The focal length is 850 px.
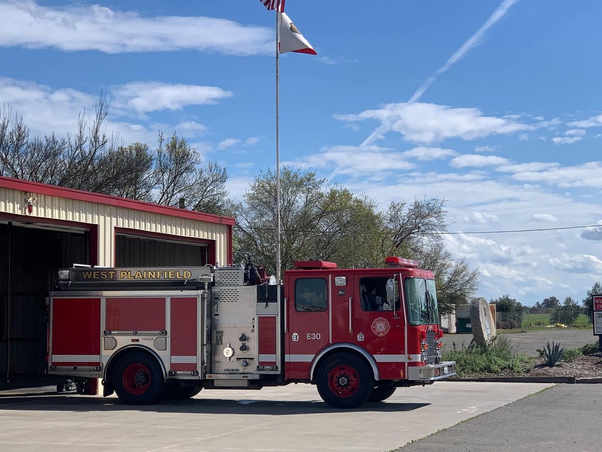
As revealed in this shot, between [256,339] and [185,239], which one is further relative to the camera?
[185,239]

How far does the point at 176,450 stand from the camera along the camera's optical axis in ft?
35.5

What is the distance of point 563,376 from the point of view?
20.8m

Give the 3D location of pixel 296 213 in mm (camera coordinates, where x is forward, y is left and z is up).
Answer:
(44571, 248, 652)

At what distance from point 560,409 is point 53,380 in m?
14.5

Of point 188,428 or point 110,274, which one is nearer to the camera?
point 188,428

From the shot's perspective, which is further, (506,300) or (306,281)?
(506,300)

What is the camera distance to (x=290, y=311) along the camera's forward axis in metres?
15.9

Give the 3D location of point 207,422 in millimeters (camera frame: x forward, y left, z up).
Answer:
(13842, 1520, -3191)

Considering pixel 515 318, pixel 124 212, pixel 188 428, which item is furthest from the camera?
pixel 515 318

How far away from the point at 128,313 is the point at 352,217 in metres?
29.4

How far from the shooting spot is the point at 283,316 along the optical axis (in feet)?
52.7

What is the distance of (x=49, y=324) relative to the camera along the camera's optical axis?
1729cm

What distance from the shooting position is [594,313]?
25565 mm

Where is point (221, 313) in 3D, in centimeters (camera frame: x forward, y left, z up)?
(1646, 153, -170)

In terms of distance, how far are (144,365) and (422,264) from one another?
34364mm

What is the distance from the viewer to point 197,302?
646 inches

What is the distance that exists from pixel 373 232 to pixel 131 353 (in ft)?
101

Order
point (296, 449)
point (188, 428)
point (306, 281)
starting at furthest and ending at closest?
point (306, 281)
point (188, 428)
point (296, 449)

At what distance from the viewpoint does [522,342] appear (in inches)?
1525

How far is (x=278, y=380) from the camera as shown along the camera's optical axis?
16129 millimetres

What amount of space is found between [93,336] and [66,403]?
6.13 ft

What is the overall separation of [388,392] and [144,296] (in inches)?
204
